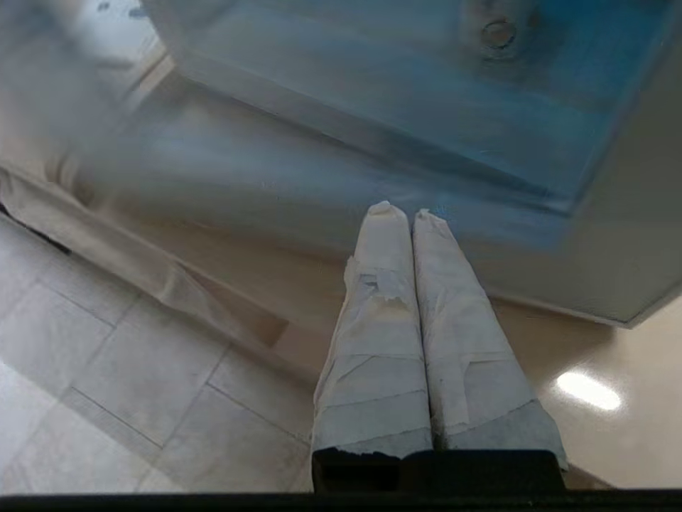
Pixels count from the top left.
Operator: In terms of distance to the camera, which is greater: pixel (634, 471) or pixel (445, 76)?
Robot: Pixel (445, 76) is the farther one.
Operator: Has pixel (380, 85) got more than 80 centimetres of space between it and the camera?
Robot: no
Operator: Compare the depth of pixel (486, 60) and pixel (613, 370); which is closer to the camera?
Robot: Pretty sure it's pixel (613, 370).
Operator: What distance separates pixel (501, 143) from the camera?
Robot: It's 28.0 centimetres away.
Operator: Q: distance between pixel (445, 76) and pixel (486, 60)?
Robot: Just about 2.9 centimetres.
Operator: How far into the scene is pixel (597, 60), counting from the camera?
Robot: Looks like 29.1 centimetres.
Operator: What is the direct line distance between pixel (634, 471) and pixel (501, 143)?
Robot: It's about 19.8 centimetres.
